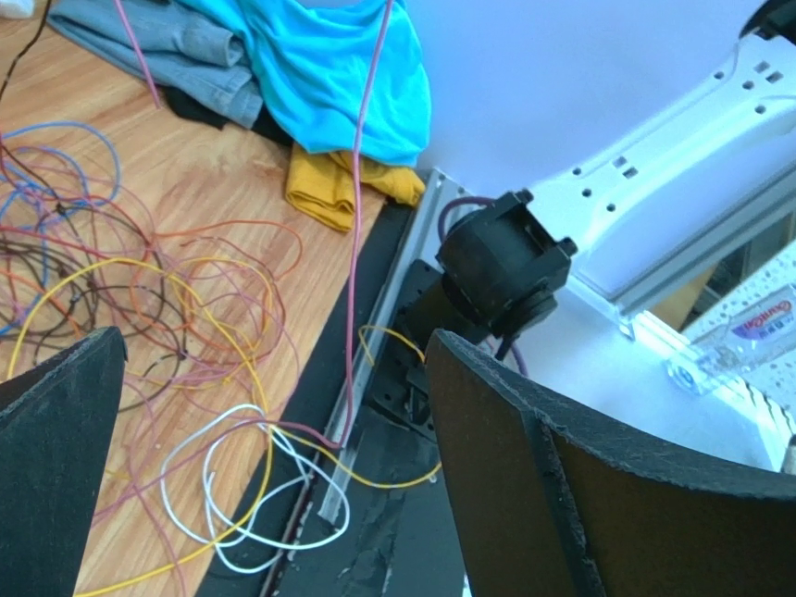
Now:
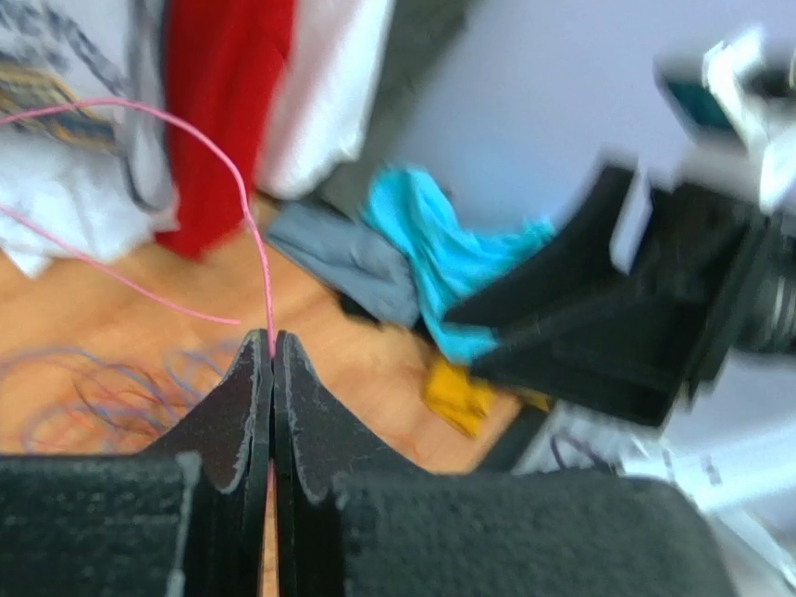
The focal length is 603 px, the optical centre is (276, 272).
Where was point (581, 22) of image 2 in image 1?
out of view
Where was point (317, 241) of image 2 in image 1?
[123, 23]
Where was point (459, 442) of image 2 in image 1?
[332, 239]
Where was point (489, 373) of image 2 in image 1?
moved
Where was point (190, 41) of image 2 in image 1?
out of view
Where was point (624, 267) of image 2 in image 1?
out of view
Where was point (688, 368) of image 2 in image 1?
moved
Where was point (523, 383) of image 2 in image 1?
moved
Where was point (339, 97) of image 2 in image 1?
out of view
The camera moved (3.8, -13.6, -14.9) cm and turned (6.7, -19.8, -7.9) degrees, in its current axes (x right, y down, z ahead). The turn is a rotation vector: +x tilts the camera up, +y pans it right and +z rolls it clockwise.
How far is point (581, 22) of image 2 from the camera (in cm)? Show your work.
Match in image 1: out of view, so can't triangulate
Depth by eye ≈ 64.2 cm
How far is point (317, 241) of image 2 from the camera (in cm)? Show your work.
Match in image 1: (123, 23)
Lens distortion: small
Corrected for the turn = (123, 23) rotated by (-6.7, 19.8, 7.9) degrees = (365, 102)
Shift in y = 102 - 241 = -139 px
Pixels from centre = 102 - 272 = -170 px
Depth = (focal length · move down - pixels from centre · move ahead) / shift = (603 · (-13.6) - (-170) · (-14.9)) / (-139) = (-8200.8 - 2533) / (-139) = -10733.8 / (-139) = 77.2 cm
